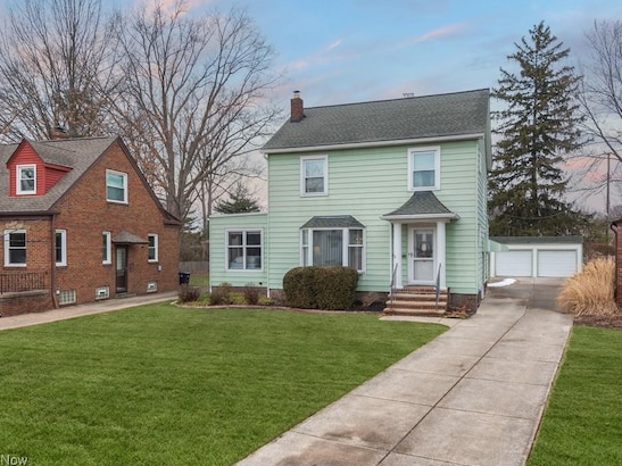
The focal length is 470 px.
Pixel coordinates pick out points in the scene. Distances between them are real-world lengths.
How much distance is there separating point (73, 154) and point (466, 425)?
1885cm

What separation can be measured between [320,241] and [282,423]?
11.1 meters

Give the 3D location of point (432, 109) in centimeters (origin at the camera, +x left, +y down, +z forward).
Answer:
(-429, -434, 1636)

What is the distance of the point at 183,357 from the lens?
833 centimetres

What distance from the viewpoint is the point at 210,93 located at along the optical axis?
33.0 metres

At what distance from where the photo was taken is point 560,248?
2793 centimetres

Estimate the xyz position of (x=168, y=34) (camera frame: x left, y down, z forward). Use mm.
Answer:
(9649, -13512, 32325)

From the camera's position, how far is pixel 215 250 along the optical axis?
18.1 metres

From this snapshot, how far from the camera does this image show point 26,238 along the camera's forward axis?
16605 mm

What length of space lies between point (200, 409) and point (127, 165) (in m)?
17.1

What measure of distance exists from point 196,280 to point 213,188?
10046 mm

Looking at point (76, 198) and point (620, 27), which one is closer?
point (76, 198)

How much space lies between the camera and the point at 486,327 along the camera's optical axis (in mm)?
11438

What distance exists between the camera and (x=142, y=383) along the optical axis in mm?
6704

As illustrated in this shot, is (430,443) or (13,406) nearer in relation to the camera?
(430,443)

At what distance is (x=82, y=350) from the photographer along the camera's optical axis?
901 cm

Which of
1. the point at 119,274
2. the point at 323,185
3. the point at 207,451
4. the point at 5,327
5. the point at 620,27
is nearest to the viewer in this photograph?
the point at 207,451

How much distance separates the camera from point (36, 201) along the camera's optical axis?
1703cm

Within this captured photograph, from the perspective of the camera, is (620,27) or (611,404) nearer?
(611,404)

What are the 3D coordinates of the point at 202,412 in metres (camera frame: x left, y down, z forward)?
(1.25, 2.08, 5.51)

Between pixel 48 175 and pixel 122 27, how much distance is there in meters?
18.8

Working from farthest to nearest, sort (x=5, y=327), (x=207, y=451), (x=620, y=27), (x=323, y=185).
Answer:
(x=620, y=27), (x=323, y=185), (x=5, y=327), (x=207, y=451)

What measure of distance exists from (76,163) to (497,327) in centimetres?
1638
